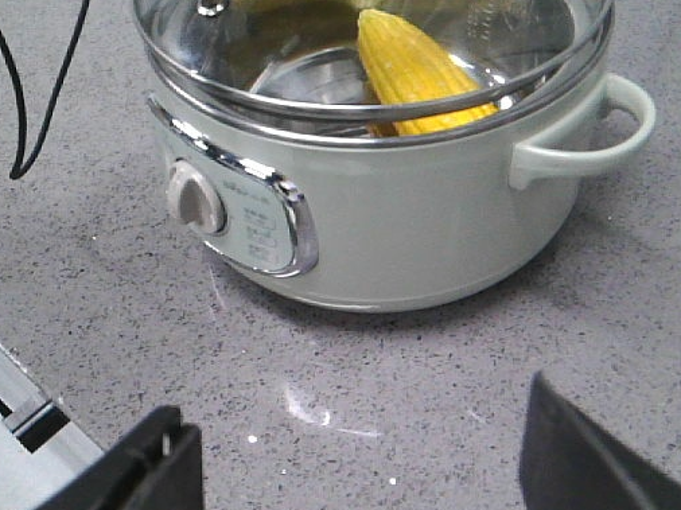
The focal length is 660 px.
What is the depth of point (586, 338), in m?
0.363
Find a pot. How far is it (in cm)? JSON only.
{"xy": [343, 215], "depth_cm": 29.6}
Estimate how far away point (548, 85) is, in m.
0.284
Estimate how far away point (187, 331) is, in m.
0.379
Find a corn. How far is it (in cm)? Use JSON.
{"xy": [409, 67], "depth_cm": 37.9}
